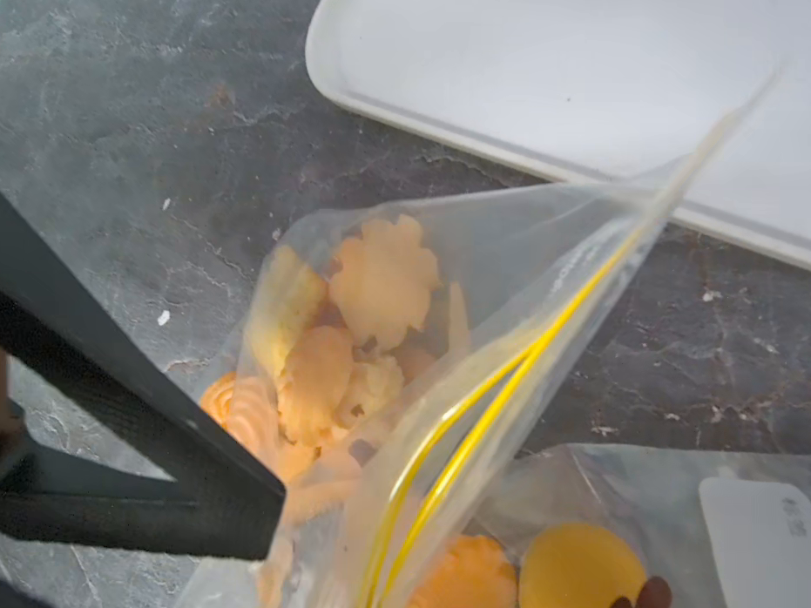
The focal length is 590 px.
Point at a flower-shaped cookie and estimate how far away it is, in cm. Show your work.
Pixel: (381, 285)
Endpoints: (339, 309), (432, 252)
Size in the image = √((432 − 339)² + (309 − 252)²) = 109 px
Actual size ≈ 4.0 cm
Distance from the camera = focal length × actual size ÷ size in the image = 590 × 4.0 ÷ 109 = 21.7 cm
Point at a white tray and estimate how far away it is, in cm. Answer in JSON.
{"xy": [556, 10], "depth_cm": 21.6}
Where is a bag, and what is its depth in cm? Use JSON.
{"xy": [428, 310], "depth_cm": 20.9}
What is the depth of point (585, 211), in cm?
19.8
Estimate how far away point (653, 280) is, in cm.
18.4
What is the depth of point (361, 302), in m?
0.22
